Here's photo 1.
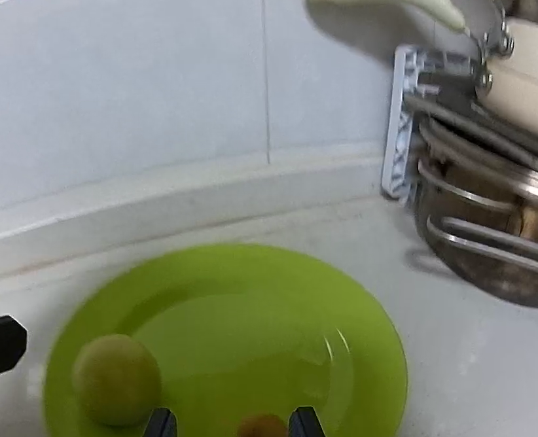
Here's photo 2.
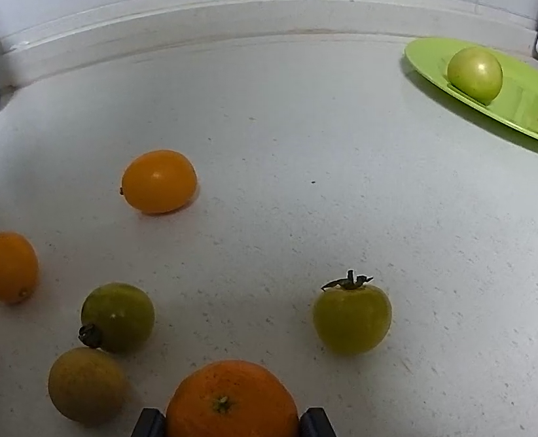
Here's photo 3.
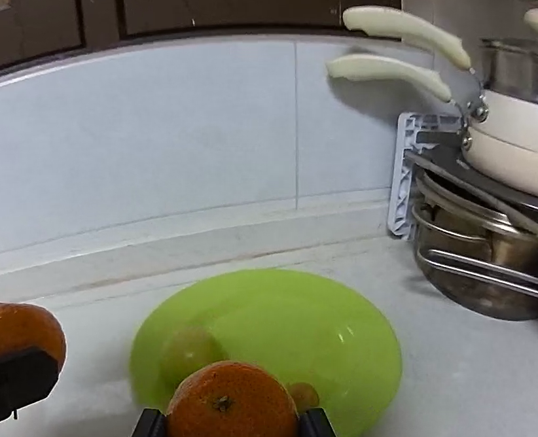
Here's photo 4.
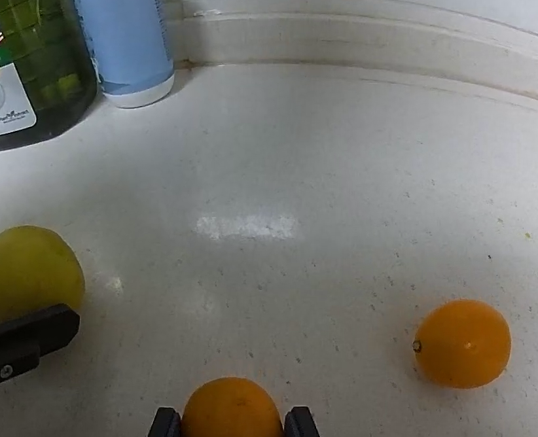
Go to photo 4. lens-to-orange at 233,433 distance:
3.9 in
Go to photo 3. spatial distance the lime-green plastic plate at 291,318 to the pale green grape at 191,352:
4.8 in
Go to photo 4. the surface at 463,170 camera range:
9.1 in
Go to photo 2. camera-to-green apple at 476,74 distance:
11.7 in
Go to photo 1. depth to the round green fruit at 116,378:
7.1 in
